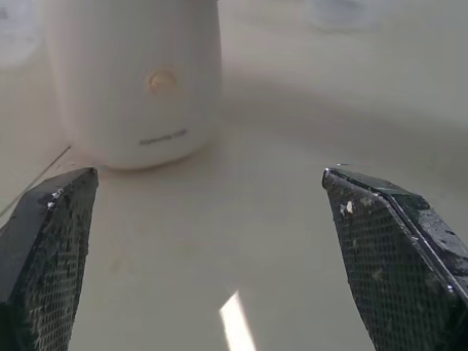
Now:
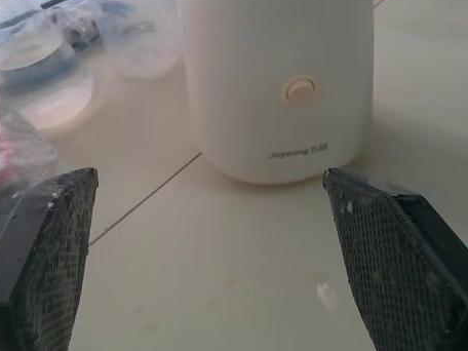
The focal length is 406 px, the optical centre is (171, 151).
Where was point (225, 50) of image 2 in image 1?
[89, 45]
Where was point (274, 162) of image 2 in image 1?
[142, 149]
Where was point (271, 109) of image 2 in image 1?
[136, 100]
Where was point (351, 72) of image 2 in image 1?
[204, 64]
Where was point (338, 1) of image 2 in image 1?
[190, 2]
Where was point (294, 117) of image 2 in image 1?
[157, 106]
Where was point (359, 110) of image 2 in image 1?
[213, 97]
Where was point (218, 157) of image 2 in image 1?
[88, 148]
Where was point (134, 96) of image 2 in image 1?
out of view
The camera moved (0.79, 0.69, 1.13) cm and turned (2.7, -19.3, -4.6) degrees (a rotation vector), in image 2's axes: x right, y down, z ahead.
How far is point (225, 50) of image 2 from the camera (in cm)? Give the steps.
Same point in image 1: (89, 45)
Lens distortion: small
With the camera's turn undone = (89, 45) rotated by (-2.7, 19.3, 4.6) degrees = (235, 65)
Disparity in y = 65 − 50 = 15 px
Pixels from centre = 65 − 151 = -86 px
Depth = (focal length × move down − pixels from centre × move ahead) ÷ disparity = (406 × 0.69 − (-86) × 1.13) ÷ 15 = (280.14 − (-97.18)) ÷ 15 = 377.32 ÷ 15 = 25.2 cm
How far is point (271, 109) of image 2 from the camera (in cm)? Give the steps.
Same point in image 1: (136, 100)
Lens distortion: small
With the camera's turn undone = (136, 100) rotated by (-2.7, 19.3, 4.6) degrees = (278, 121)
Disparity in y = 121 − 109 = 12 px
Pixels from centre = 121 − 151 = -30 px
Depth = (focal length × move down − pixels from centre × move ahead) ÷ disparity = (406 × 0.69 − (-30) × 1.13) ÷ 12 = (280.14 − (-33.9)) ÷ 12 = 314.04 ÷ 12 = 26.2 cm
